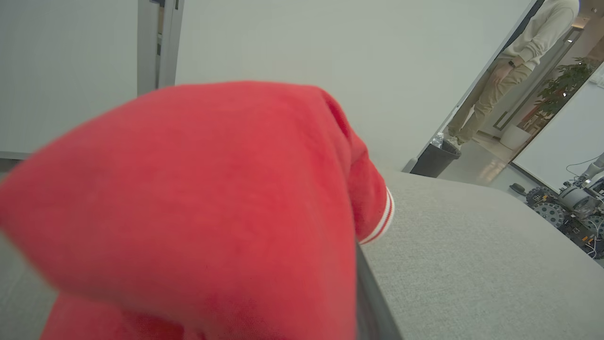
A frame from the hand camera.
Could you estimate how far the person at (509, 61) is from the camera?
1: 309.4 cm
2: 162.6 cm
3: 588.9 cm
2

Could you estimate how far the seat at (472, 259) is from the camera?
1: 31.6 cm
2: 67.1 cm
1

Could you estimate how far the black bin at (431, 161) is from the camera?
1: 28.6 cm
2: 109.2 cm
3: 55.9 cm
2

Could you estimate how far the spot at (449, 82) is from the camera?
1: 127.0 cm
2: 200.8 cm
3: 50.7 cm
4: 80.3 cm
4

Could you estimate how far the spot at (506, 295) is from the camera?
1: 86.7 cm
2: 28.3 cm
3: 151.7 cm
4: 49.5 cm
2

Could you estimate how far the spot at (402, 115) is from the camera?
1: 153.4 cm
2: 83.1 cm
2

between the spot at (495, 218) and the spot at (257, 68) which is further from camera
1: the spot at (495, 218)
2: the spot at (257, 68)
2

Can you tell if the spot at (532, 182) is more than 430 cm away from the camera?
1: Yes
2: No
2

